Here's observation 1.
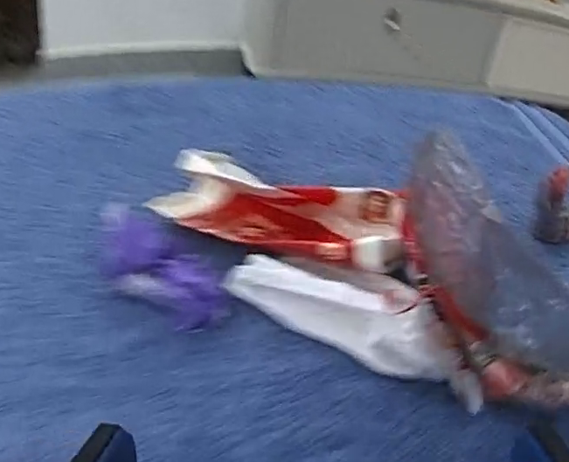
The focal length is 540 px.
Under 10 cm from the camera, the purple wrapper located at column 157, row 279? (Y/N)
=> N.
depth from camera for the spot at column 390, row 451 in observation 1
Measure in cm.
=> 20.2
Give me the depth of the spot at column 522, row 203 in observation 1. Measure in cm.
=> 35.0
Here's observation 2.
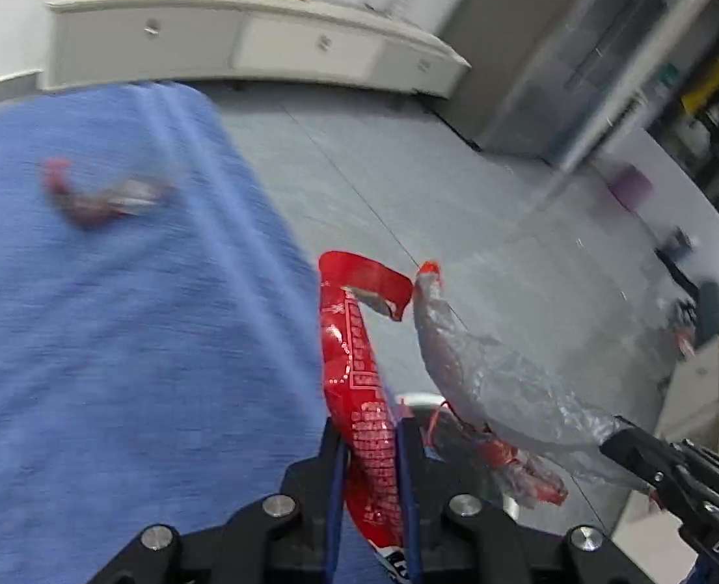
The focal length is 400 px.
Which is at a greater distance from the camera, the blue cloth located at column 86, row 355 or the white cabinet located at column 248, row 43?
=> white cabinet
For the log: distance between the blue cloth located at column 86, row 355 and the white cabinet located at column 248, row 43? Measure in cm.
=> 127.6
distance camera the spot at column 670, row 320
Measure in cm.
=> 197.4
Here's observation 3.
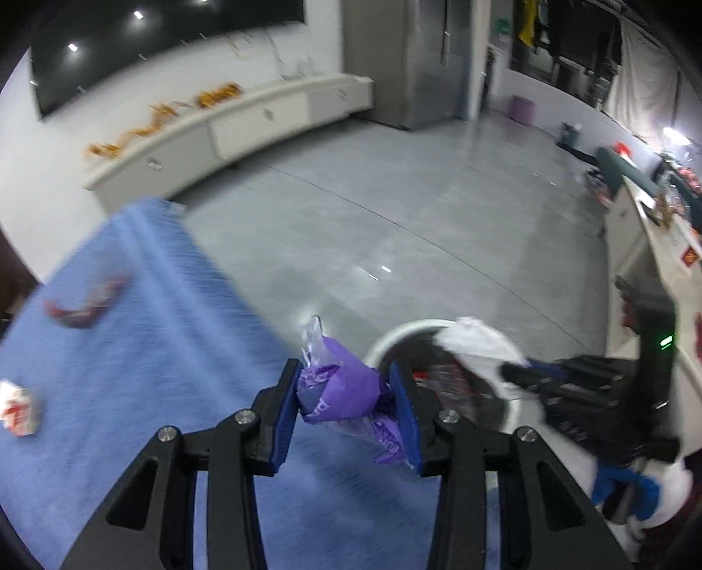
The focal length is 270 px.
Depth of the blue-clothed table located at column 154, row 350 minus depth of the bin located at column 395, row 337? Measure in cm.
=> -23.2
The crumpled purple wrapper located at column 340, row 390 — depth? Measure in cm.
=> 8.8
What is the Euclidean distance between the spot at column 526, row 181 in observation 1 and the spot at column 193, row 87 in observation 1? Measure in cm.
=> 27.2
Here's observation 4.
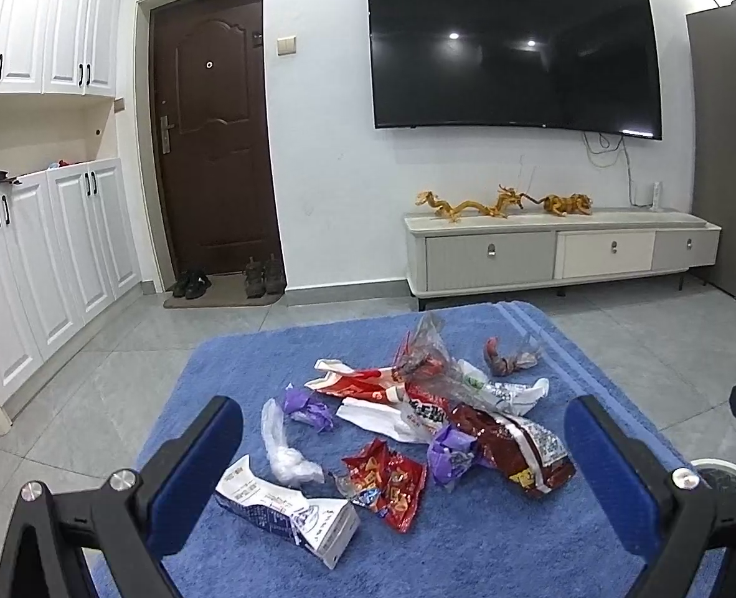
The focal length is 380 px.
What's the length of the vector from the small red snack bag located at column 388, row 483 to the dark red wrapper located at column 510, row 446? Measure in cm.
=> 11.0
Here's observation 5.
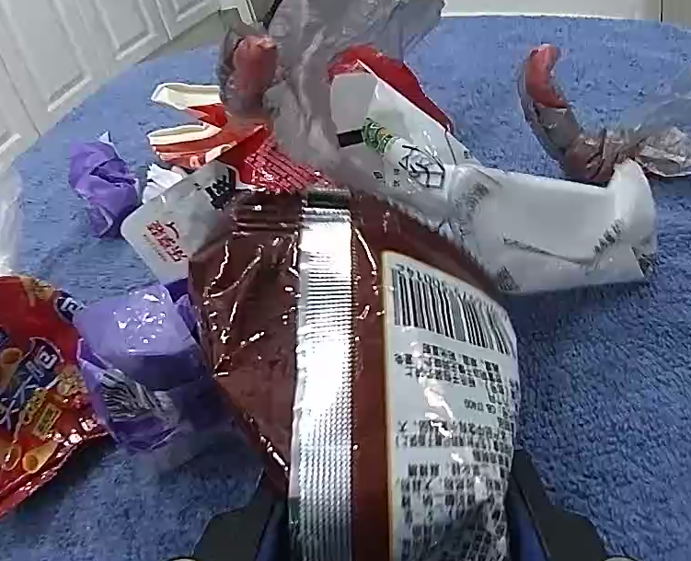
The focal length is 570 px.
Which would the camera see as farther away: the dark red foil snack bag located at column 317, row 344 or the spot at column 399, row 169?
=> spot at column 399, row 169
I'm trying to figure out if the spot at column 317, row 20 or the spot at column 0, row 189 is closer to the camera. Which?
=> spot at column 317, row 20
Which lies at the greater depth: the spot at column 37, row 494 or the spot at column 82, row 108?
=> spot at column 82, row 108
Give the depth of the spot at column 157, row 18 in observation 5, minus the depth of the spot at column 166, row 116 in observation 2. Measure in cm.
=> 168.9
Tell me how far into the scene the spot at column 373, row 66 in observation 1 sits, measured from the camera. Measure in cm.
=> 130.7
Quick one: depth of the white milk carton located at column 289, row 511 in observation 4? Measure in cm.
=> 28.4
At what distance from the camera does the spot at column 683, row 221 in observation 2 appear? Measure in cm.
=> 275.0
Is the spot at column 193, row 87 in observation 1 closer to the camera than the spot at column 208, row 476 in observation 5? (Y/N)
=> N.
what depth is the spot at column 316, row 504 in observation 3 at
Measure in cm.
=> 11.5
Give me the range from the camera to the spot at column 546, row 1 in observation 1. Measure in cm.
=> 133.9
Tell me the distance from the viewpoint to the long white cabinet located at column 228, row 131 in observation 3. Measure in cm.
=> 102.3
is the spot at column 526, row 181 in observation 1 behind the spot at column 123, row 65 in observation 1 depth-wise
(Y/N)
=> N.
